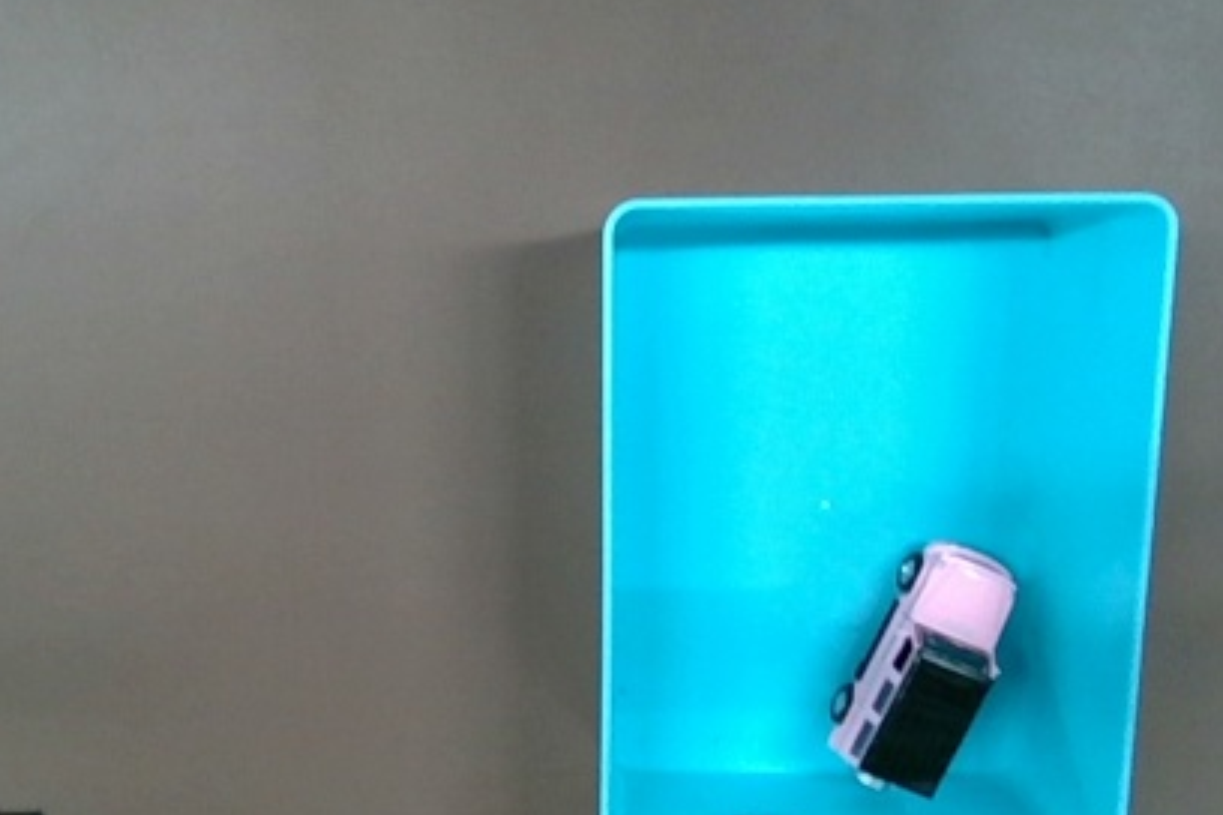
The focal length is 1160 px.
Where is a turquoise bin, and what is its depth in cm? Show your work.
Position in the image: (846, 382)
Endpoints: (605, 541), (1150, 544)
Apparent size = √((1150 - 605)² + (544 - 541)²) = 545 px
Real size ≈ 26.0 cm
Distance from the camera = focal length · real size / apparent size = 1160 · 26.0 / 545 = 55.3 cm
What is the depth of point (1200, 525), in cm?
61.5
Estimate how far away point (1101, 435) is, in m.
0.549
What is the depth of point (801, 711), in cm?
64.1
